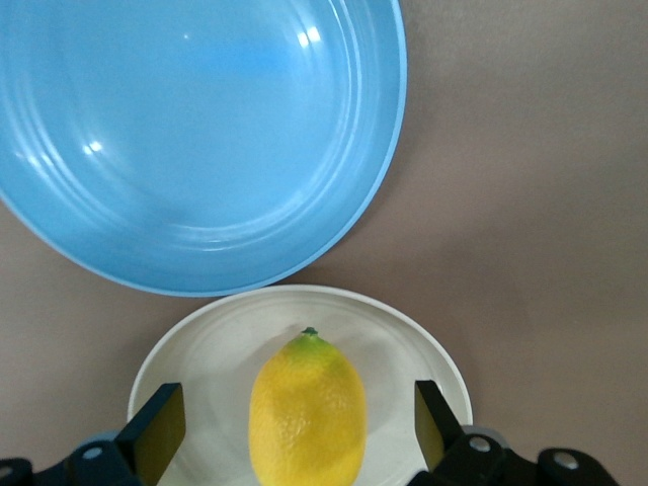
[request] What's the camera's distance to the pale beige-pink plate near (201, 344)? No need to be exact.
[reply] About 9in.
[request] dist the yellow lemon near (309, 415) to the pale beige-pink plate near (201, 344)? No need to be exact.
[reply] About 3in.
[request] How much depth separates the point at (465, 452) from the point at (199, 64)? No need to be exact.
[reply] About 3in.
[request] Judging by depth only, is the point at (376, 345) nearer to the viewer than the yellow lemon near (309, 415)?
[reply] No.
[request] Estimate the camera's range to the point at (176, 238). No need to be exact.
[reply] About 8in.
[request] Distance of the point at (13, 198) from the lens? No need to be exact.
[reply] About 7in.
